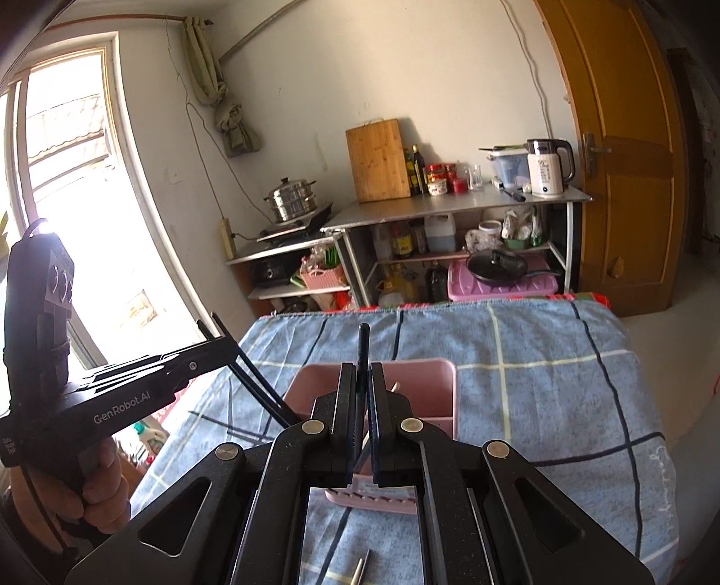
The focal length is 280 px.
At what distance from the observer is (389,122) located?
1.222 m

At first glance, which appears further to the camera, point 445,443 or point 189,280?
point 189,280

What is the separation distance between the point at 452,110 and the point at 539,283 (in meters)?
0.966

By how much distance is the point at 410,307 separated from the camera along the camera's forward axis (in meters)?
0.540

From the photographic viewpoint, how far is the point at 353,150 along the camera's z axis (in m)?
1.373

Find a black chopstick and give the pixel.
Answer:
(364, 343)

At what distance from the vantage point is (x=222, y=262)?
1.436m

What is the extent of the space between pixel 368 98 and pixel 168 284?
1.500 meters

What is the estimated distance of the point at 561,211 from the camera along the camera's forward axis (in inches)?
40.43

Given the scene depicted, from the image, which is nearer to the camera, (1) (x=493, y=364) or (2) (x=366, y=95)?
(1) (x=493, y=364)

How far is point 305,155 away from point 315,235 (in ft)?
2.073

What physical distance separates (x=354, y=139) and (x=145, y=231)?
48.43 inches

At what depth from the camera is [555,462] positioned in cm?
20.5

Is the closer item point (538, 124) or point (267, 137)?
point (538, 124)

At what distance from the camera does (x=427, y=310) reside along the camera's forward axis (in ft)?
1.686

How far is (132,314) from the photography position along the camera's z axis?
298.3cm

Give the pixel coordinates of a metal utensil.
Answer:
(360,566)

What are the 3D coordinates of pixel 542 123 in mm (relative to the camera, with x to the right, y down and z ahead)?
(968, -935, 981)

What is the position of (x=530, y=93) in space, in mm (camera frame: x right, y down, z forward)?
(896, -1080, 910)
